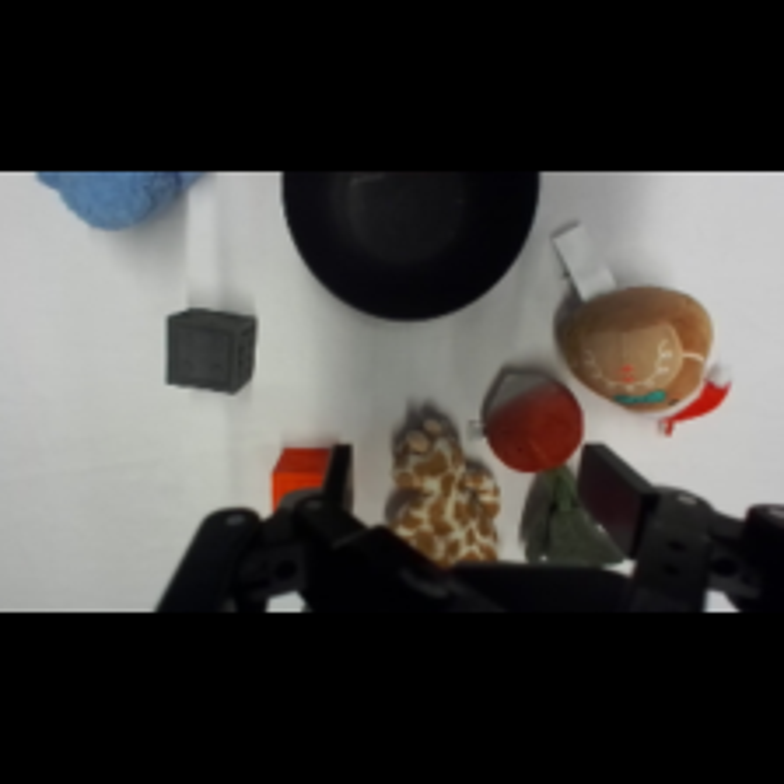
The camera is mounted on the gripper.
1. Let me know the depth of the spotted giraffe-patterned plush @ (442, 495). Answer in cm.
Around 37.2 centimetres.
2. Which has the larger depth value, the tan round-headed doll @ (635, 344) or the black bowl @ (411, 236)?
The black bowl.
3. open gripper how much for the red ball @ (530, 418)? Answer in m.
Around 0.082 metres.
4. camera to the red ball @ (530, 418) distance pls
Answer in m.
Around 0.332 metres.
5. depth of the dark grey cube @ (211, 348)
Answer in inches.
Around 13.0 inches.
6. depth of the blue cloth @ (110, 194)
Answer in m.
Around 0.275 metres.
